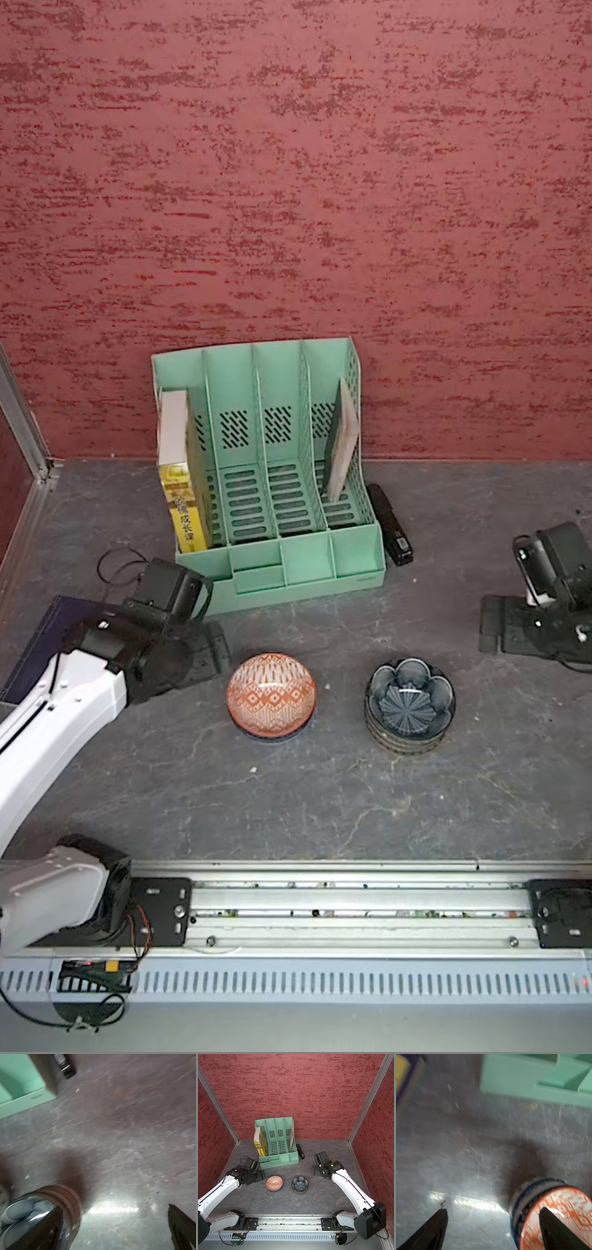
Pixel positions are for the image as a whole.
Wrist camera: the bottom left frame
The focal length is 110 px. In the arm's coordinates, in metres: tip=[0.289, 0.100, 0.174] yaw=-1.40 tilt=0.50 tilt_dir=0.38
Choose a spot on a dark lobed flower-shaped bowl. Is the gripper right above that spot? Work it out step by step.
Dark lobed flower-shaped bowl: pixel (26, 1210)
Going straight down, the gripper lands at: (122, 1175)
Offset right in the image: about -0.166 m
Offset up in the image: about -0.047 m
Image right, in the arm's axes = (cos(yaw), sin(yaw)) = (cos(-1.40), sin(-1.40)) = (0.170, -0.985)
Image up, in the arm's axes = (-sin(yaw), cos(yaw)) = (0.985, 0.170)
Move = offset right * image right + offset up * image up = -0.166 * (0.170, -0.985) + (-0.047) * (0.985, 0.170) = (-0.075, 0.156) m
Goal = tip + move = (0.289, 0.100) + (-0.075, 0.156) = (0.214, 0.256) m
Distance to move = sqrt((-0.075)^2 + 0.156^2) = 0.173 m
Lined up (within 0.02 m)? 0.173 >= 0.02, so no
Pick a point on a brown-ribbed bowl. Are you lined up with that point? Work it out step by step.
Brown-ribbed bowl: pixel (69, 1198)
Going straight down, the gripper lands at: (122, 1175)
Offset right in the image: about -0.092 m
Offset up in the image: about -0.028 m
Image right, in the arm's axes = (cos(yaw), sin(yaw)) = (cos(-1.40), sin(-1.40)) = (0.170, -0.985)
Image up, in the arm's axes = (-sin(yaw), cos(yaw)) = (0.985, 0.170)
Move = offset right * image right + offset up * image up = -0.092 * (0.170, -0.985) + (-0.028) * (0.985, 0.170) = (-0.043, 0.086) m
Goal = tip + move = (0.289, 0.100) + (-0.043, 0.086) = (0.246, 0.186) m
Distance to move = sqrt((-0.043)^2 + 0.086^2) = 0.096 m
Lined up (within 0.02 m)? 0.096 >= 0.02, so no
